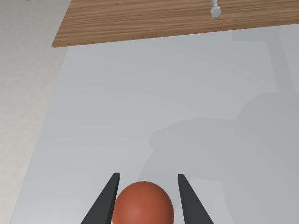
- From this vantage point, how far off is the ball seen at column 143, row 208? No need to be exact.
- ~10 centimeters
- Camera distance of point column 187, row 50? No need to be exact.
- ~26 centimeters
- Would you say the bolt seen at column 215, row 8 sits under 20 centimeters away from the camera? Reply YES or NO.
- NO
- Say how much deeper point column 12, row 156 sits than point column 180, row 172. No need to be exact.
- ~98 centimeters
